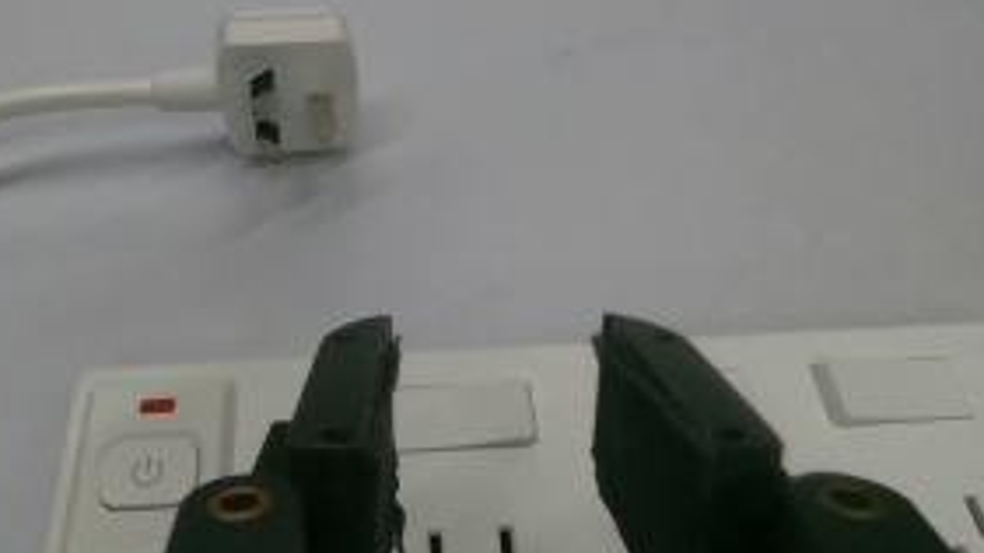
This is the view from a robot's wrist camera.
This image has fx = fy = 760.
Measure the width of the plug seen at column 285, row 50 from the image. Close to 36 mm.
